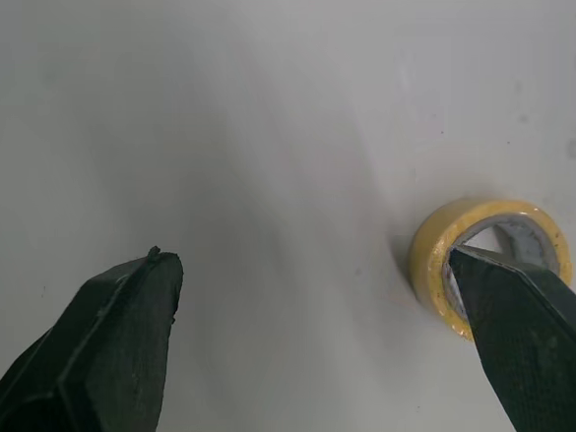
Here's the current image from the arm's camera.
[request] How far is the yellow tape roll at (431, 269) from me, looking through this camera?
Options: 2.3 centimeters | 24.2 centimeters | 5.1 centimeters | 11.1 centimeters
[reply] 11.1 centimeters
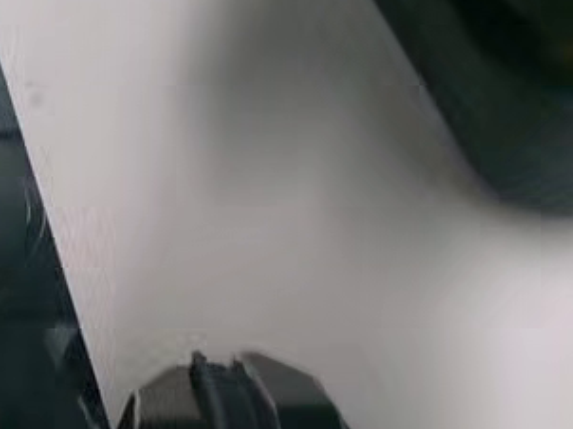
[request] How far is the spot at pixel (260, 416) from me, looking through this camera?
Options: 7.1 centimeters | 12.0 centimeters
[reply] 7.1 centimeters
